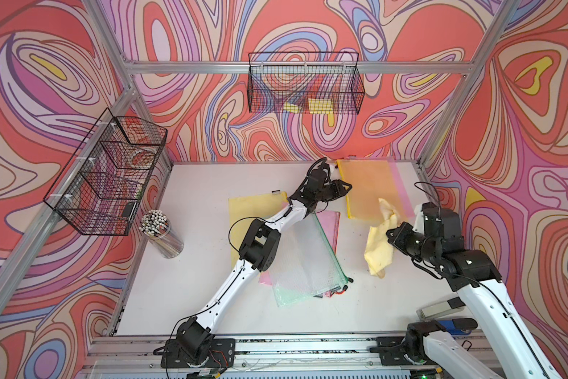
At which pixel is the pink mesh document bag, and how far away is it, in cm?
(409, 208), 107.6 cm
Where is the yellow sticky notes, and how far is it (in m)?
(317, 107), 0.845 m
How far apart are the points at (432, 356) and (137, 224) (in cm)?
87.7
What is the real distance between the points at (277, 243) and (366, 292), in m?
0.362
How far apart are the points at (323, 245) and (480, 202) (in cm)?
57.0
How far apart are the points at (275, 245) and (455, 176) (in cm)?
78.3
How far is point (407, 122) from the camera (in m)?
1.118
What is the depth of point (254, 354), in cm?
76.1
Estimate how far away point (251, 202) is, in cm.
108.1
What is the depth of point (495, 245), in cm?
84.5
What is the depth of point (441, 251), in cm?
54.3
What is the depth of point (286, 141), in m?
1.193
